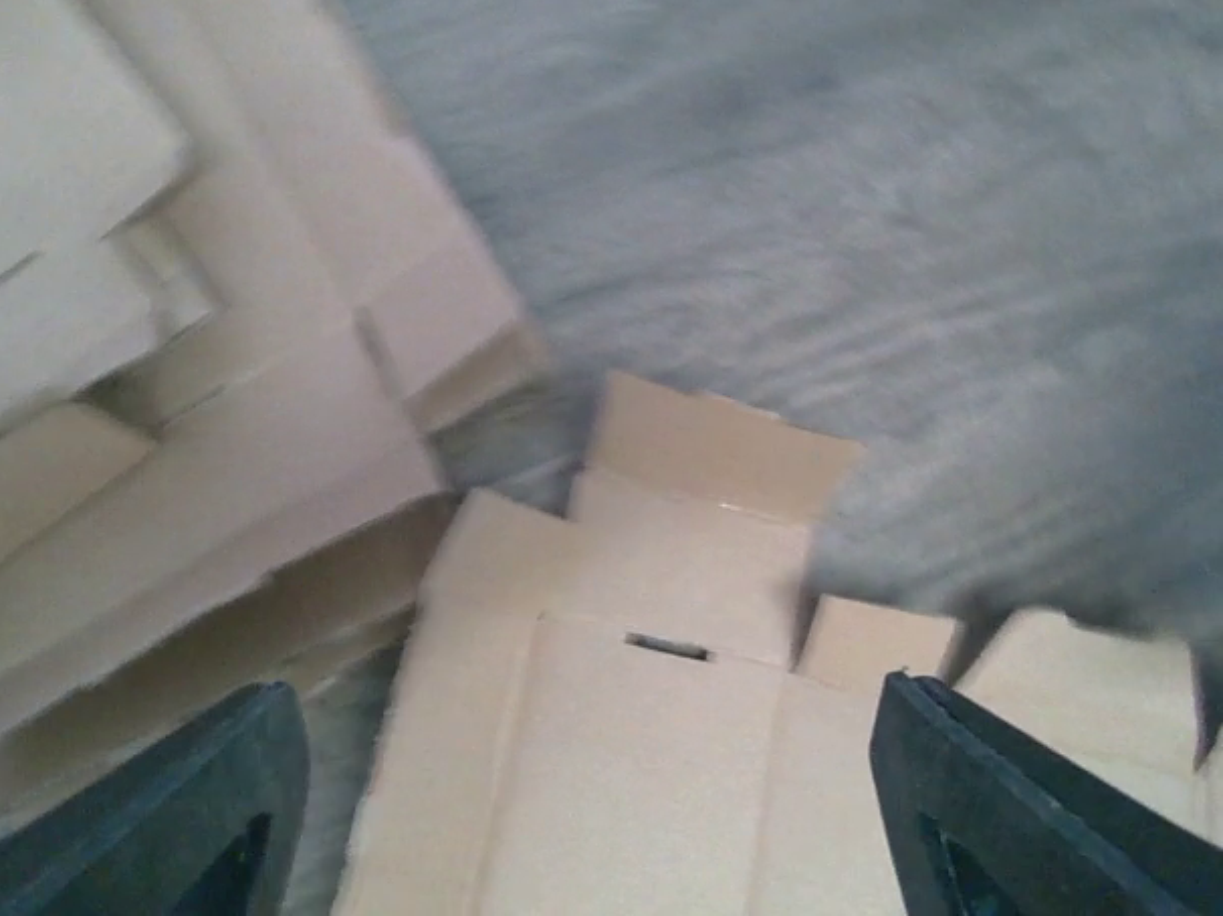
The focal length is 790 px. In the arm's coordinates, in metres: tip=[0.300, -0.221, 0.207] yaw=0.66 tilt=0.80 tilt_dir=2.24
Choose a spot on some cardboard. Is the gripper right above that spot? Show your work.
Cardboard: at (606, 745)
Where the gripper would land: (597, 734)
Offset right in the image ~ 0.003 m
Offset up in the image ~ -0.004 m
Image right, in the arm's axes = (cos(yaw), sin(yaw)) = (cos(0.66), sin(0.66)) = (0.790, 0.613)
Image up, in the arm's axes = (-sin(yaw), cos(yaw)) = (-0.613, 0.790)
Move = offset right * image right + offset up * image up = 0.003 * (0.790, 0.613) + (-0.004) * (-0.613, 0.790) = (0.005, -0.001) m
Goal = tip + move = (0.300, -0.221) + (0.005, -0.001) = (0.305, -0.222) m
Length of the move = sqrt(0.005**2 + (-0.001)**2) = 0.005 m
Lined up (within 0.02 m)? 0.005 < 0.02, so yes
